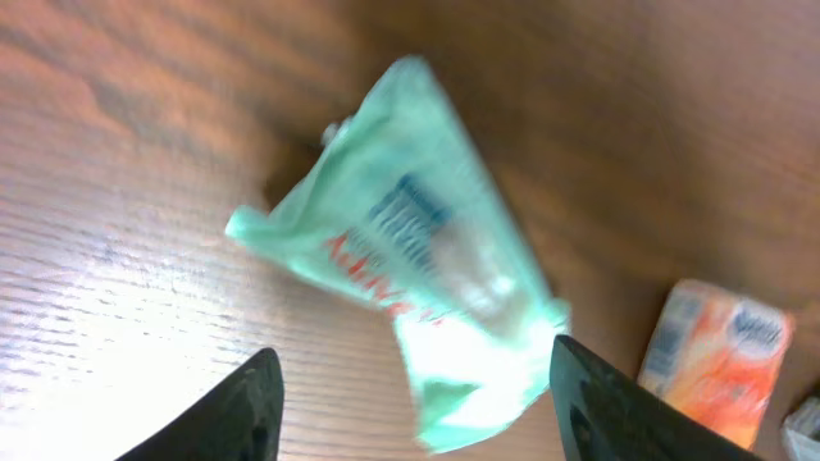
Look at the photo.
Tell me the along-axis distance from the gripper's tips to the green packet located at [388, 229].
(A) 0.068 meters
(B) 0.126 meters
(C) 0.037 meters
C
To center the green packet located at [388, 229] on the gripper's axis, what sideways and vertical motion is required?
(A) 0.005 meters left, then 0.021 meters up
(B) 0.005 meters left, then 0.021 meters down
A
